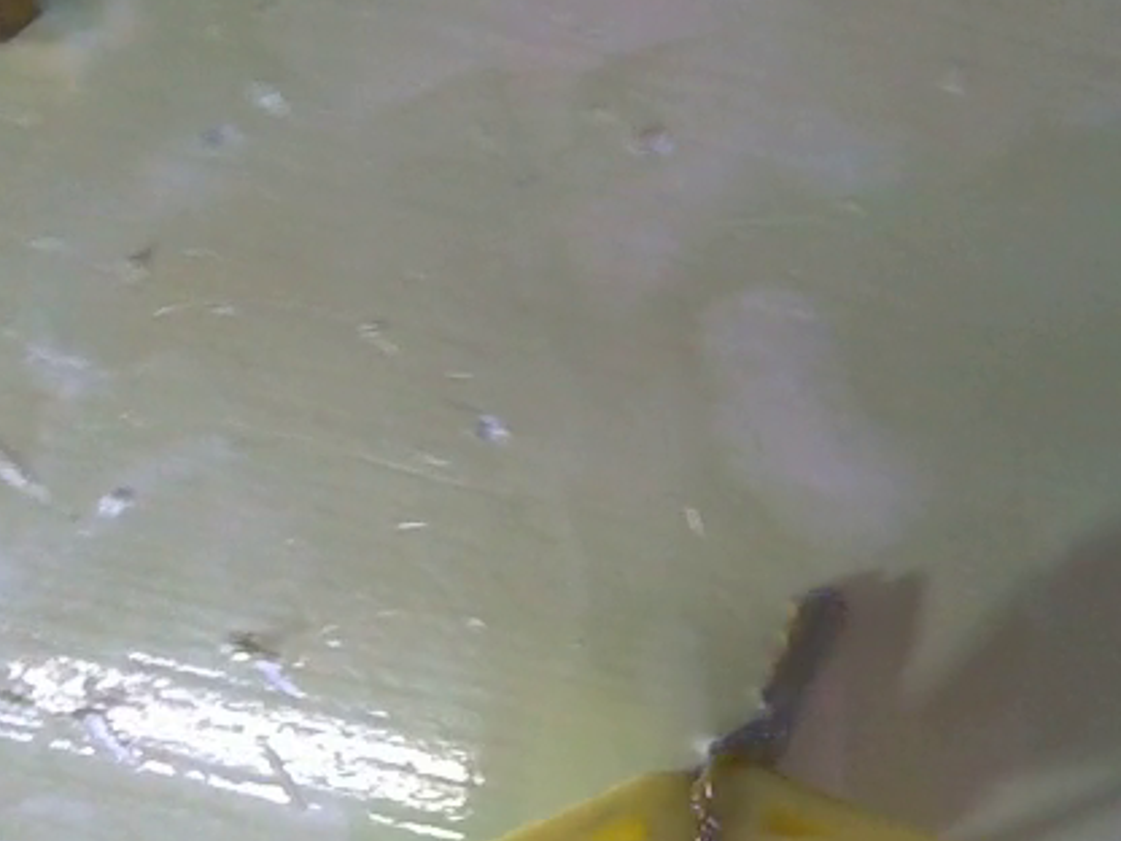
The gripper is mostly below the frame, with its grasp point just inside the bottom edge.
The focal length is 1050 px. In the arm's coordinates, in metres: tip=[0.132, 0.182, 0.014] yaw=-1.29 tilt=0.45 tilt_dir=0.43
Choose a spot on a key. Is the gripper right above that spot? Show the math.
Key: pixel (782, 686)
Going straight down, the gripper lands at: (711, 793)
Error right in the picture: about 0.007 m
Error up in the picture: about 0.010 m
Picture right, in the arm's axes = (cos(yaw), sin(yaw)) = (cos(-1.29), sin(-1.29)) = (0.277, -0.961)
Picture up, in the arm's axes = (-sin(yaw), cos(yaw)) = (0.961, 0.277)
Move = error right * picture right + error up * picture up = 0.007 * (0.277, -0.961) + 0.010 * (0.961, 0.277) = (0.012, -0.004) m
New position = tip + move = (0.132, 0.182) + (0.012, -0.004) = (0.144, 0.178) m
Distance to move = sqrt(0.012^2 + (-0.004)^2) = 0.013 m
Lined up (within 0.02 m)? 0.013 < 0.02, so yes
